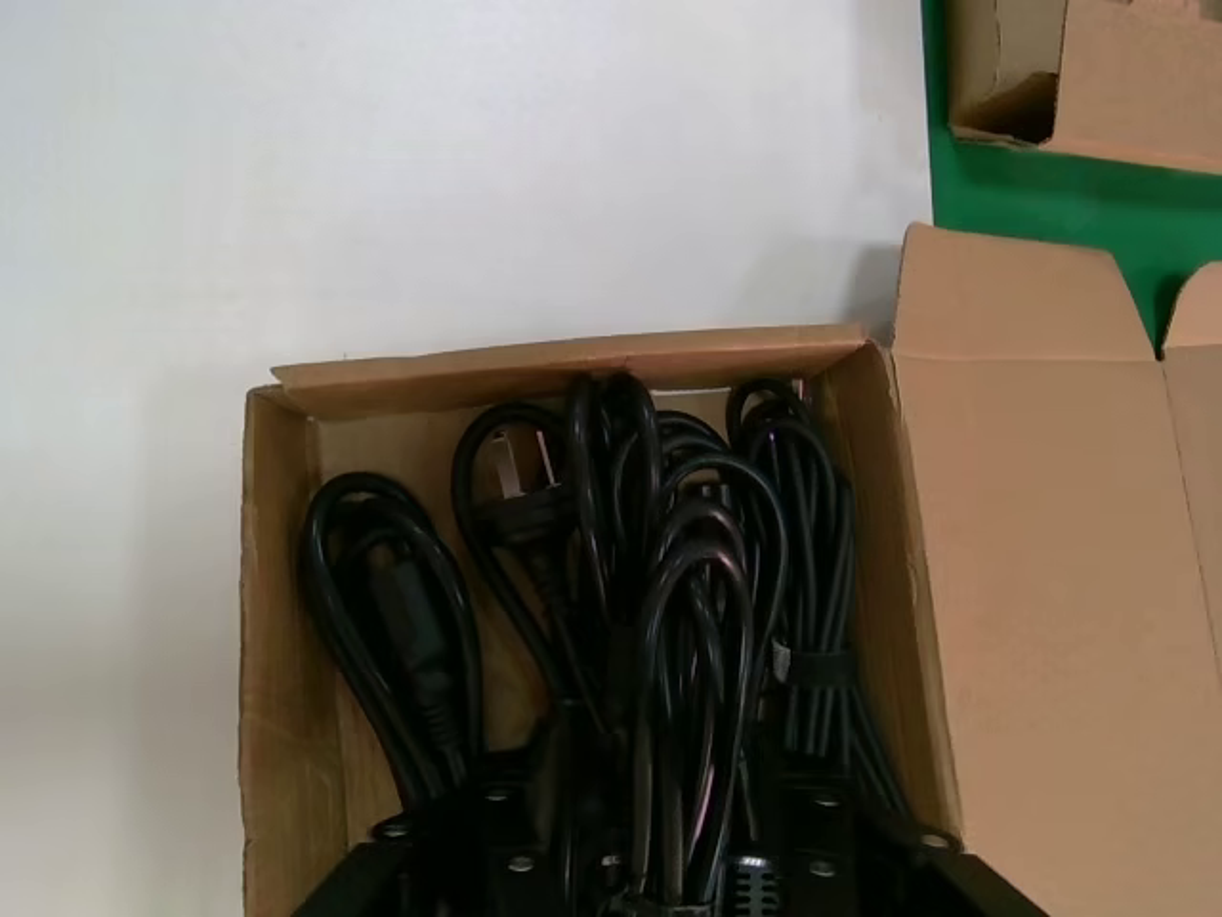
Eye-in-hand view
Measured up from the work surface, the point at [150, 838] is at 0.0 cm.
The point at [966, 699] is 2.2 cm above the work surface.
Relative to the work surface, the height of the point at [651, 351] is 4.9 cm.
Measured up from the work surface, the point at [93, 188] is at 0.0 cm.
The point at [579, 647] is 3.0 cm above the work surface.
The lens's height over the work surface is 25.2 cm.
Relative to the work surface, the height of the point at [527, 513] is 3.3 cm.
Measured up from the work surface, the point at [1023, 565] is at 1.6 cm.
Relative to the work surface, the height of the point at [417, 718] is 2.1 cm.
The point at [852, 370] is 3.7 cm above the work surface.
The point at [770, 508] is 3.3 cm above the work surface.
